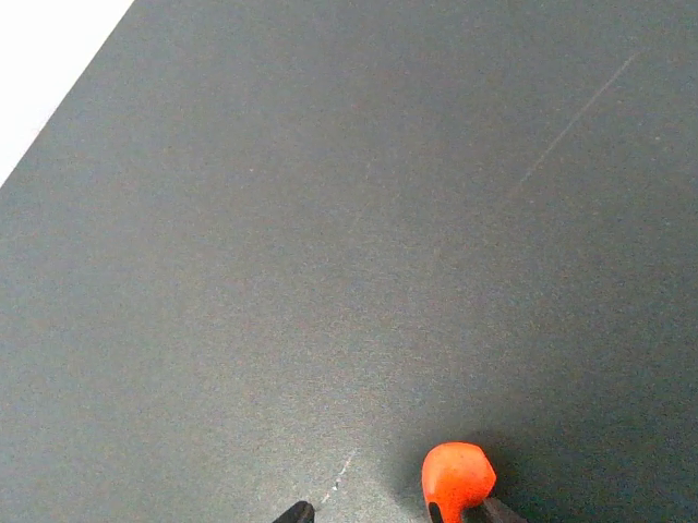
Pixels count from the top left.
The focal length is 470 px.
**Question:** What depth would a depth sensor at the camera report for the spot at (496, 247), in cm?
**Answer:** approximately 12.6 centimeters

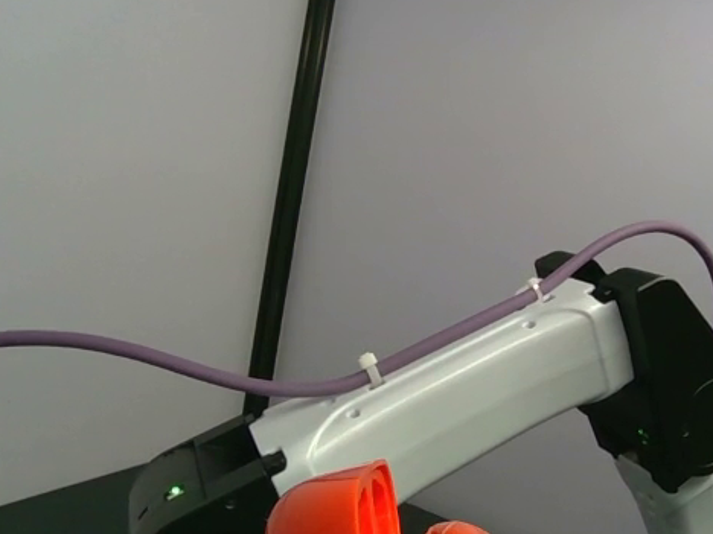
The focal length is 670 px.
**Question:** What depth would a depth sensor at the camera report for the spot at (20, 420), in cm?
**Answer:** approximately 83.0 centimeters

